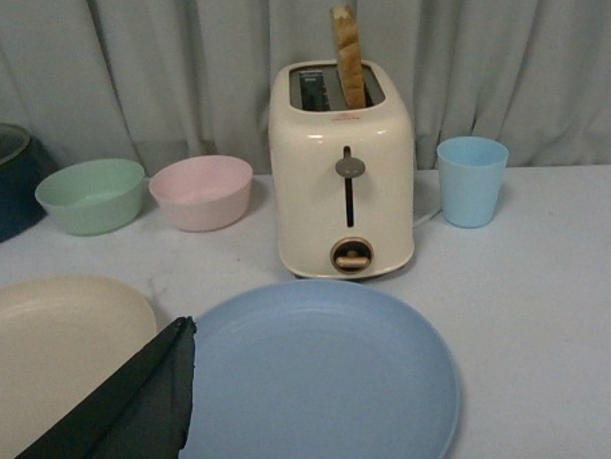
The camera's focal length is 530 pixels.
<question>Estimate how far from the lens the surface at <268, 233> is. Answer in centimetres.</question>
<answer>62 cm</answer>
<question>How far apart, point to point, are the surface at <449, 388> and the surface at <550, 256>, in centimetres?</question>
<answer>23 cm</answer>
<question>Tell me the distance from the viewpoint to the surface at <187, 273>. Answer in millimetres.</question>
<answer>565 mm</answer>
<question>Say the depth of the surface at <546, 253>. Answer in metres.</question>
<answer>0.55 m</answer>
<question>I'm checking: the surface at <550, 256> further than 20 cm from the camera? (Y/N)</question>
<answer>Y</answer>
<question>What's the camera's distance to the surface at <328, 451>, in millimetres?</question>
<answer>375 mm</answer>
